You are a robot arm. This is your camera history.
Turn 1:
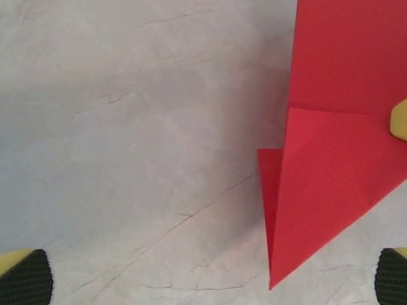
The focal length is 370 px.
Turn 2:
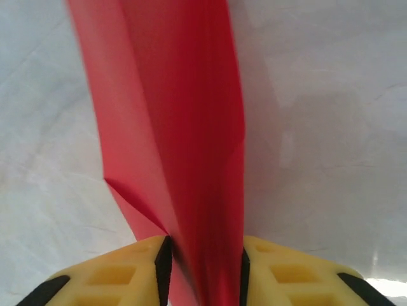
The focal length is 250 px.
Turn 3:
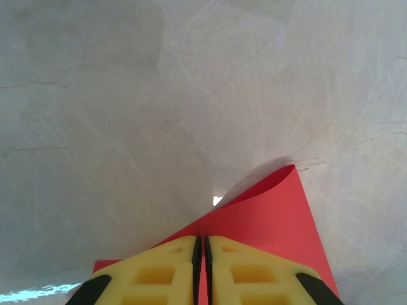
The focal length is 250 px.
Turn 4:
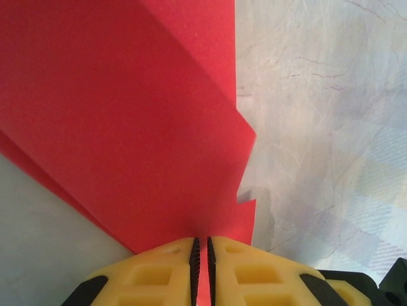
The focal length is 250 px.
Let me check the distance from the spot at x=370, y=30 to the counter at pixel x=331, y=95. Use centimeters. 4.1 centimeters
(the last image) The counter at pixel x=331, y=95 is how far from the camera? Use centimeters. 12.0 centimeters
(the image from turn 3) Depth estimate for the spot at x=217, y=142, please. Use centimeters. 7.9 centimeters
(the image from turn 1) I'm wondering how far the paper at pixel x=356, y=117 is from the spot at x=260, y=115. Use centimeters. 7.9 centimeters
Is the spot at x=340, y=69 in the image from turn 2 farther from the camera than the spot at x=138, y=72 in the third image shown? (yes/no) yes
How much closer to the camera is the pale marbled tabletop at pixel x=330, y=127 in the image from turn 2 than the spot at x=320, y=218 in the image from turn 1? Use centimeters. 9.3 centimeters
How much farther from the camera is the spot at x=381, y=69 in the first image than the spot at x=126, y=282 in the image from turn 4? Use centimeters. 13.5 centimeters
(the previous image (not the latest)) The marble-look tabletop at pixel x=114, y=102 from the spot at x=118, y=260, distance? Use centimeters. 5.3 centimeters
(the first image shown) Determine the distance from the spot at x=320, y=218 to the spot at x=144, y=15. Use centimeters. 16.7 centimeters
